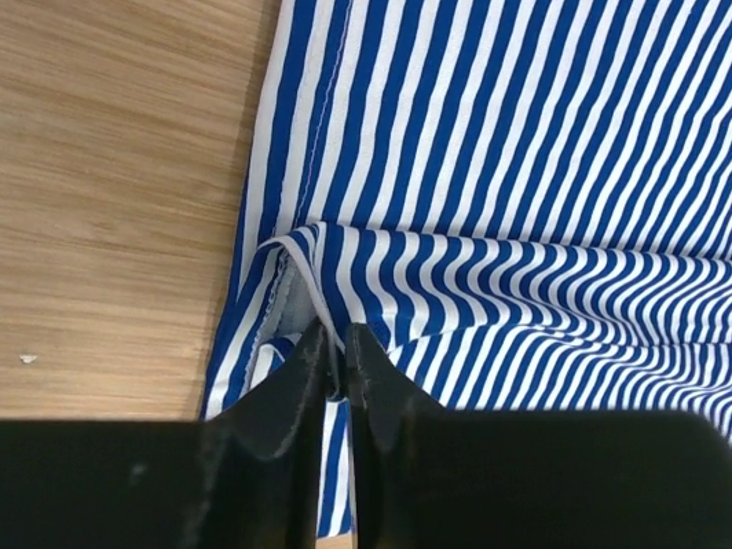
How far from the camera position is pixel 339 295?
15.6 centimetres

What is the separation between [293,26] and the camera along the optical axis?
4.93 inches

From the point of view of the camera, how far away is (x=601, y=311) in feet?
0.711

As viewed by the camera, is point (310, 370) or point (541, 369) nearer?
point (310, 370)

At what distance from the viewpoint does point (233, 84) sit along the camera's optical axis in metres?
0.127

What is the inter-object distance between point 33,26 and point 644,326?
0.235m

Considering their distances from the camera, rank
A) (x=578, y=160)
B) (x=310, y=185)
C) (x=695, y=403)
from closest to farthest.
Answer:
(x=310, y=185) < (x=578, y=160) < (x=695, y=403)

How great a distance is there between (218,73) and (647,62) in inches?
5.24

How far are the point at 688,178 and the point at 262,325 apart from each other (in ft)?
0.541

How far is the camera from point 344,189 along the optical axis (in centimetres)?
15.1

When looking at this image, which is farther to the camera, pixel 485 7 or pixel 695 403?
pixel 695 403

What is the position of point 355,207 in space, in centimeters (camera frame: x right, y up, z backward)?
(-0.3, 1.9, -15.4)

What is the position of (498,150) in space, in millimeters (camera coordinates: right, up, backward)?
(40, 37, -164)

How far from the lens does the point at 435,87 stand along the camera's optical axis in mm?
147

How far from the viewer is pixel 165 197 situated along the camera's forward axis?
0.440 feet

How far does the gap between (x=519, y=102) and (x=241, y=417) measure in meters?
0.124

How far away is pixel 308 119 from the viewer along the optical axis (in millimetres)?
137

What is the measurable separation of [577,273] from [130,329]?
0.150 m

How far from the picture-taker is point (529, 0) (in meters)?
0.144

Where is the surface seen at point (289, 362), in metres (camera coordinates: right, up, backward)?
(-0.015, -0.017, -0.107)

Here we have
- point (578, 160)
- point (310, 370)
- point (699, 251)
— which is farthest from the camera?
point (699, 251)

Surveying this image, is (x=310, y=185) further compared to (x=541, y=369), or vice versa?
(x=541, y=369)

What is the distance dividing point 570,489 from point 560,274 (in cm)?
17.3
